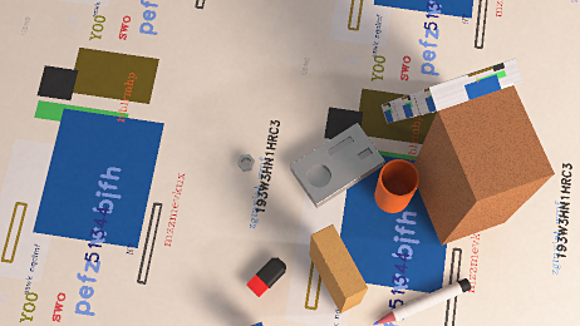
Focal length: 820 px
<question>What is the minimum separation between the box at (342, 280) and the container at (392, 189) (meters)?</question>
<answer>0.080 metres.</answer>
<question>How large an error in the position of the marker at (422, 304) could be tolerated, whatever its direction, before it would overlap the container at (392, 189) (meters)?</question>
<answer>0.109 metres.</answer>
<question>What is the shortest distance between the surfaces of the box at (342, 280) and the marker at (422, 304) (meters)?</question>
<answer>0.030 metres.</answer>
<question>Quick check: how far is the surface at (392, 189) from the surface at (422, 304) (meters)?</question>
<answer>0.150 metres.</answer>
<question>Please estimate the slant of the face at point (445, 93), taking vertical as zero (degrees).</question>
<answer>72°.</answer>
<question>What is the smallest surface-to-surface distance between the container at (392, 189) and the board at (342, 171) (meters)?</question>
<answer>0.017 metres.</answer>
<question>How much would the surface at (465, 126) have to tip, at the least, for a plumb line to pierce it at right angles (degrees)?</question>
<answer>0°.</answer>
